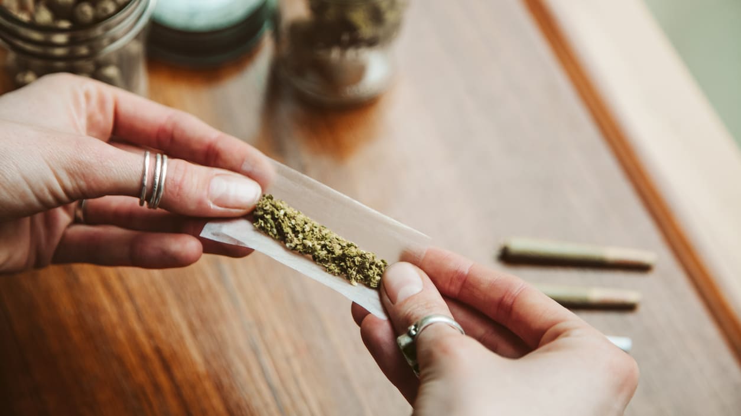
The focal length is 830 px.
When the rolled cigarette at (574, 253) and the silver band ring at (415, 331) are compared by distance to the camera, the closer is the silver band ring.
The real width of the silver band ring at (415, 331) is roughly 20 mm.
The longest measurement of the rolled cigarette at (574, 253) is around 76 mm.
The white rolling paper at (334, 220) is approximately 40 mm in width.
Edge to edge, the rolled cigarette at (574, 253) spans 10 mm.
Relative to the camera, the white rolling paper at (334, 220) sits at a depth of 366 mm.
